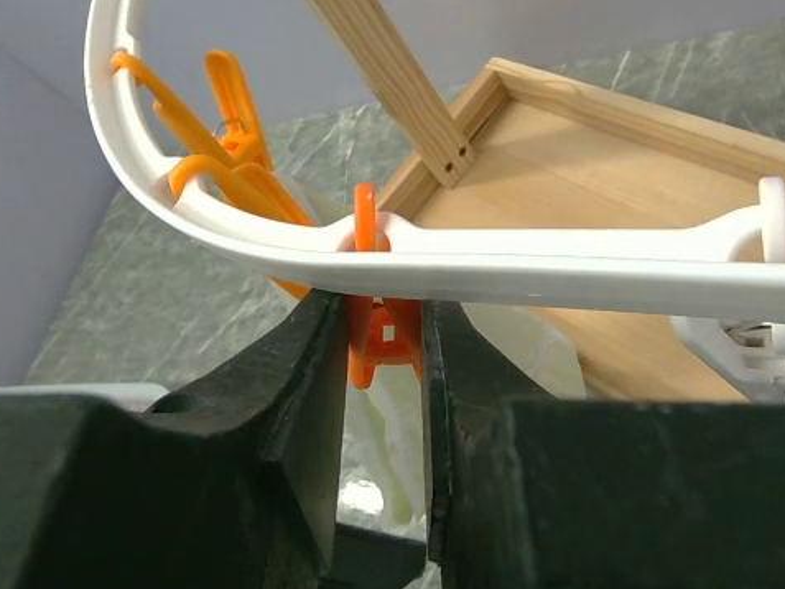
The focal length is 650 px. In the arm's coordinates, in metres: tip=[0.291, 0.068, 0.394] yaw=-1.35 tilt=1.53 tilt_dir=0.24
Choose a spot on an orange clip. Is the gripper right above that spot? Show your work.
Orange clip: at (384, 316)
Spot straight below the gripper: (679, 549)
Offset right in the picture ≈ 0.003 m
Offset up in the picture ≈ -0.011 m, ignoring height (the point only appears above the landing spot because of the viewpoint)
Picture right, in the arm's axes = (cos(yaw), sin(yaw)) = (cos(-1.35), sin(-1.35)) = (0.219, -0.976)
Picture up, in the arm's axes = (-sin(yaw), cos(yaw)) = (0.976, 0.219)
Move = offset right × picture right + offset up × picture up = 0.003 × (0.219, -0.976) + (-0.011) × (0.976, 0.219) = (-0.010, -0.005) m
Target = tip + move = (0.291, 0.068) + (-0.010, -0.005) = (0.281, 0.063) m
Length of the move = √((-0.010)² + (-0.005)²) = 0.011 m
Lined up (within 0.02 m)? 0.011 < 0.02, so yes
